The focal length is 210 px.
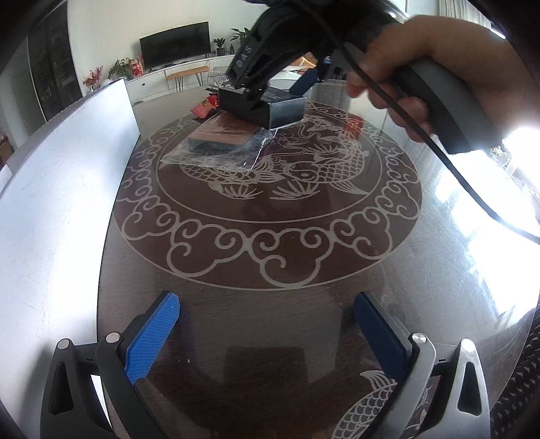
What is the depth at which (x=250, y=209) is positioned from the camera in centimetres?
15.3

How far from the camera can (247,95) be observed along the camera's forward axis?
171mm

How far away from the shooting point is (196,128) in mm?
239

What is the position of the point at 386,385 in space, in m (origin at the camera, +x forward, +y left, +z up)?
(0.080, -0.069, -0.085)

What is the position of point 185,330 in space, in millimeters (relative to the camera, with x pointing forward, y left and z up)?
(102, 44, -54)

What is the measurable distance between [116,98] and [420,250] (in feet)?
1.14

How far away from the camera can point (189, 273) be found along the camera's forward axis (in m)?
0.12

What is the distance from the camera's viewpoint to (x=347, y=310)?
10.9cm

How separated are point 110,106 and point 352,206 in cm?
26.8

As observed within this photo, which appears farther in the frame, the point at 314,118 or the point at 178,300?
the point at 314,118

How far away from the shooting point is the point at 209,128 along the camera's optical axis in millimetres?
215

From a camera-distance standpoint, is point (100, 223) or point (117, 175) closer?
point (100, 223)

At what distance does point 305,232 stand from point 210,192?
83 millimetres

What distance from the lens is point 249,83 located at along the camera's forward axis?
15.3 cm

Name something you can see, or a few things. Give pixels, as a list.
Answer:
- round dark glass table (270, 263)
- white slab (67, 169)
- clear plastic bag (219, 138)
- black cable (462, 182)

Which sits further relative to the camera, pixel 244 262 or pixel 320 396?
pixel 244 262

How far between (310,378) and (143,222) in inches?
6.23

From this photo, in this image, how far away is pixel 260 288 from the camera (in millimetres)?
118
